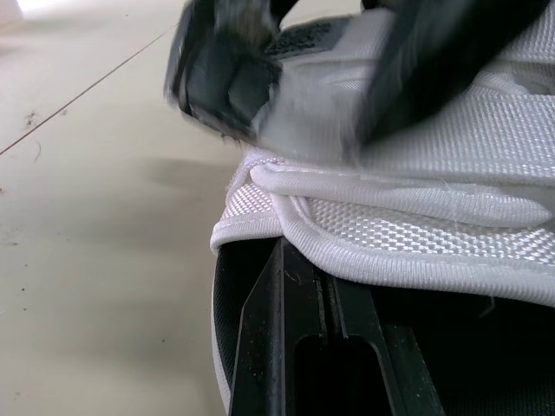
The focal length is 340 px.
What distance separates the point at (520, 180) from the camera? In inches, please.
2.6 in
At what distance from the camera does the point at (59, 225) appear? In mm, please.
152 mm
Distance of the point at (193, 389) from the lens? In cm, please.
9.7 cm
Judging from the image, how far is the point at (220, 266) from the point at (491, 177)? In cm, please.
6.9 cm
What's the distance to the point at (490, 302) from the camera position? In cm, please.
6.9 cm
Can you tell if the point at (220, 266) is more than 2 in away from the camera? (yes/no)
yes
